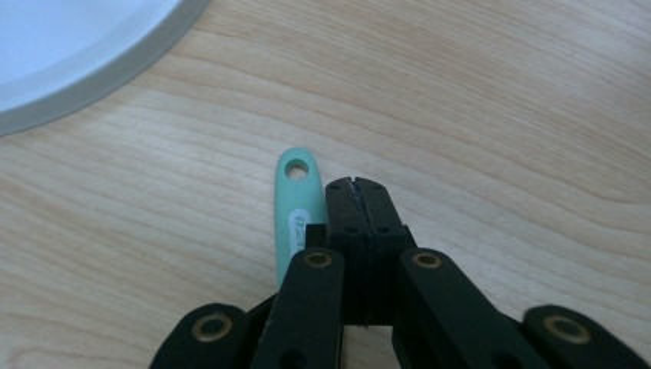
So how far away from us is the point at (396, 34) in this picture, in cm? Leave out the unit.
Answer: 13.5
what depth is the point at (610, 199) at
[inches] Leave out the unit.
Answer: 4.6
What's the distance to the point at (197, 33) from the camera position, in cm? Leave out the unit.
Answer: 13.5
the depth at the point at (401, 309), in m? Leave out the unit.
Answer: 0.072
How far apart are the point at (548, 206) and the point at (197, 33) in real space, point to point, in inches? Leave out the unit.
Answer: 5.8
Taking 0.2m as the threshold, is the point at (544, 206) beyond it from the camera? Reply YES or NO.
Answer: NO.
